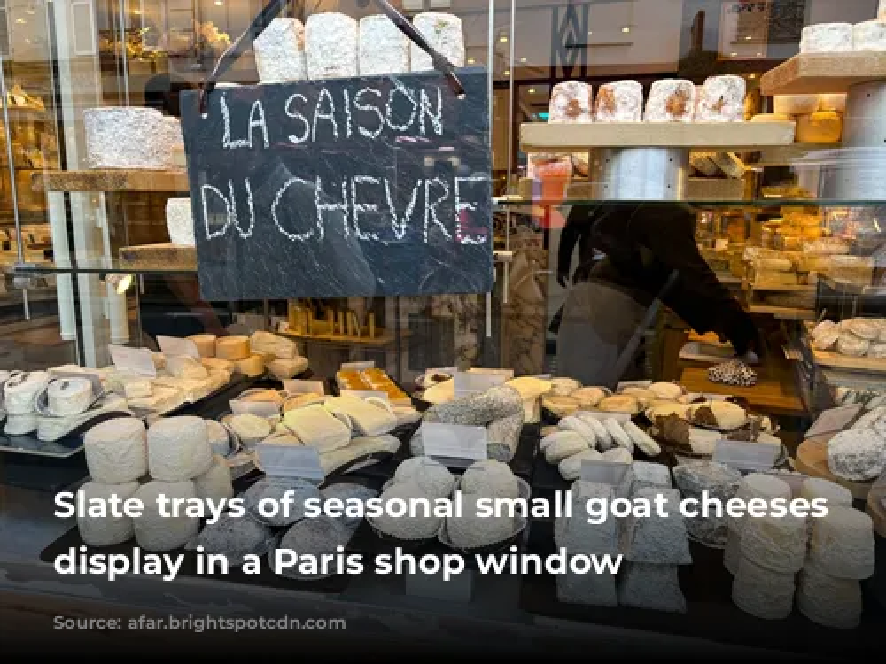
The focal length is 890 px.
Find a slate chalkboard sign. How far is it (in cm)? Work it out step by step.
Location: (342, 188)
Endpoints: (194, 192), (488, 181)
Span in pixels = √((488 − 194)² + (192 − 181)²) = 294 px
Real span ≈ 27.8 cm
Depth = focal length × real span ÷ span in pixels = 890 × 27.8 ÷ 294 = 84.2 cm
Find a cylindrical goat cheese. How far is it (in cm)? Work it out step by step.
Location: (128, 138)
Endpoints: (85, 130), (172, 146)
Span in pixels = √((172 − 85)² + (146 − 130)²) = 88 px
Real span ≈ 9.9 cm
Depth = focal length × real span ÷ span in pixels = 890 × 9.9 ÷ 88 = 100.1 cm
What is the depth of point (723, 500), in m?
0.941
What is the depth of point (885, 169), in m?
0.884
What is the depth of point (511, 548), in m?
0.925
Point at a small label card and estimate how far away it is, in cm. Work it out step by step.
Location: (454, 443)
Endpoints: (422, 436), (486, 447)
Span in pixels = √((486 − 422)² + (447 − 436)²) = 65 px
Real span ≈ 7.6 cm
Depth = focal length × real span ÷ span in pixels = 890 × 7.6 ÷ 65 = 104.1 cm
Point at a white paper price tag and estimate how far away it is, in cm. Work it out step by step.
Location: (746, 455)
Endpoints: (715, 454), (778, 455)
Span in pixels = √((778 − 715)² + (455 − 454)²) = 63 px
Real span ≈ 7.4 cm
Depth = focal length × real span ÷ span in pixels = 890 × 7.4 ÷ 63 = 104.5 cm
